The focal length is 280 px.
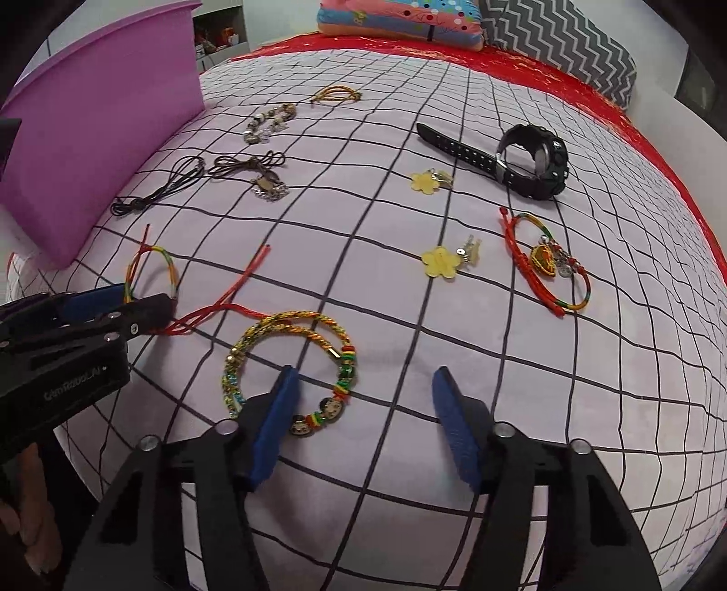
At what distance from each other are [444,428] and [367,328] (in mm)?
56

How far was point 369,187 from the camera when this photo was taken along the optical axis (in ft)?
0.579

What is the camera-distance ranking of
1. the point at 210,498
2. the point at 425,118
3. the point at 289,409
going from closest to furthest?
the point at 210,498 → the point at 289,409 → the point at 425,118

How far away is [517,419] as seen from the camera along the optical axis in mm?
108

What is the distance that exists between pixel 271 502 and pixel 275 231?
0.465ft

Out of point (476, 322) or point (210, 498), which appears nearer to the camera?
point (210, 498)

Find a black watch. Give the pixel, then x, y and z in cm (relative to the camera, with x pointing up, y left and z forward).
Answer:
(522, 159), at (14.9, -15.5, 21.4)

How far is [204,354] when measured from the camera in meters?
0.119

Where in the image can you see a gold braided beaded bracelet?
(282,336)

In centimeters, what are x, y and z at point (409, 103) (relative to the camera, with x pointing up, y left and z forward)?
(24.1, -5.2, 25.9)

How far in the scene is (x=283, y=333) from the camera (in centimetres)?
12.5

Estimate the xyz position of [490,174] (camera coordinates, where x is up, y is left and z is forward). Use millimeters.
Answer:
(114, -105, 198)

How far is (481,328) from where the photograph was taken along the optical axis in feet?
0.423

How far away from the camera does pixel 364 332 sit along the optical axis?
0.414 feet

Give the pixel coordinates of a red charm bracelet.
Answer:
(545, 263)

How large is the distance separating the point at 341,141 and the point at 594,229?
23.4cm

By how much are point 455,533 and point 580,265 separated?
16.6cm

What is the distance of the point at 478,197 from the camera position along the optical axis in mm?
179

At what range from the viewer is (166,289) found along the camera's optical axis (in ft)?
0.451
